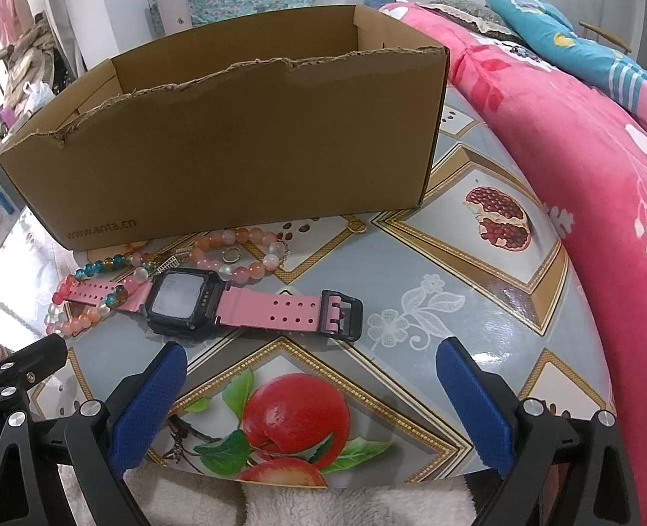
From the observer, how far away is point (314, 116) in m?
0.14

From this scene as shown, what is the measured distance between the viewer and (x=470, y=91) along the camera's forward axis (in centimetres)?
36.9

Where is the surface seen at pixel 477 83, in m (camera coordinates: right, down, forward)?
(0.230, -0.261, 0.354)

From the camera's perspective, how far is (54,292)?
180 mm

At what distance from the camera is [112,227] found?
18.4 centimetres

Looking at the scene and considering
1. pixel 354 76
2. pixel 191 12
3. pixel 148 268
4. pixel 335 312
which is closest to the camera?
pixel 354 76

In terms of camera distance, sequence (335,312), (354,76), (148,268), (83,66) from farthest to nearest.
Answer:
(83,66) → (148,268) → (335,312) → (354,76)

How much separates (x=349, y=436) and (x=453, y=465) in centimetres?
5.4

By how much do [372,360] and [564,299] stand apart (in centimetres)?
13.5

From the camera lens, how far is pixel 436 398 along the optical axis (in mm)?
132

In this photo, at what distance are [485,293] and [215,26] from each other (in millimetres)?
376

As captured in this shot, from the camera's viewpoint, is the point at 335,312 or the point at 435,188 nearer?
the point at 335,312

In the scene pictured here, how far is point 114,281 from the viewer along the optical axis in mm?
182

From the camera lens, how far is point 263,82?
12.2 centimetres

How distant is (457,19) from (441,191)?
0.68 metres

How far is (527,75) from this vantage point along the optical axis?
0.31 m

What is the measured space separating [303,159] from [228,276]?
79 mm

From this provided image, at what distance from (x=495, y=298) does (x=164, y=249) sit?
0.22 m

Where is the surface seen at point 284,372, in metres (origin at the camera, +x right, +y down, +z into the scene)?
(-0.019, 0.054, 0.144)

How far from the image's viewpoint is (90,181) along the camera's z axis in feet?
0.48

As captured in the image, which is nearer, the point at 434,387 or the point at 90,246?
the point at 434,387

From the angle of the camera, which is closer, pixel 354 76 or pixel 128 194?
pixel 354 76

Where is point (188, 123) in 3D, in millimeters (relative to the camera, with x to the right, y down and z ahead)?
(-67, -70, 132)
